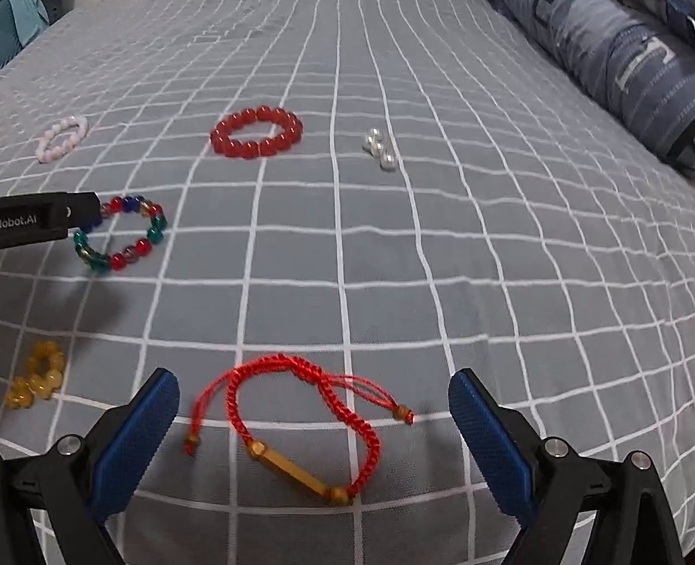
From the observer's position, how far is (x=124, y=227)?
188 mm

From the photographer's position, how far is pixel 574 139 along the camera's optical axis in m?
0.336

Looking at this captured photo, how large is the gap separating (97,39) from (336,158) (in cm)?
78.4

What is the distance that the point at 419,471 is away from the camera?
12.9 cm

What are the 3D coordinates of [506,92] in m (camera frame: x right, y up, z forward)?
(0.231, 0.265, 0.400)

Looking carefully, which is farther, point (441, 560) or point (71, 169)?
point (71, 169)

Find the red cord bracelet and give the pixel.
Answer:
(297, 419)

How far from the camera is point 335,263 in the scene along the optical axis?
0.615ft

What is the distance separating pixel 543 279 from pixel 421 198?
0.098 metres

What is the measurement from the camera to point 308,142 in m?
0.252

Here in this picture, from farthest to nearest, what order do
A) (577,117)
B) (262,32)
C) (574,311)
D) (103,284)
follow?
(262,32)
(577,117)
(574,311)
(103,284)

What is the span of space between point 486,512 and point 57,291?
0.260 metres

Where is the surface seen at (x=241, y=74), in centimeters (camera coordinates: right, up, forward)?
(-12.1, 24.7, 34.3)

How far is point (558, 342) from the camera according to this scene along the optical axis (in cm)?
17.6

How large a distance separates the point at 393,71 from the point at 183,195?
32.5 centimetres

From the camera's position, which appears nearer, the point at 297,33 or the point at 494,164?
the point at 494,164

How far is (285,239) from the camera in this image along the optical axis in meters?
0.193

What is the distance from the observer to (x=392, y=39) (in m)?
0.496
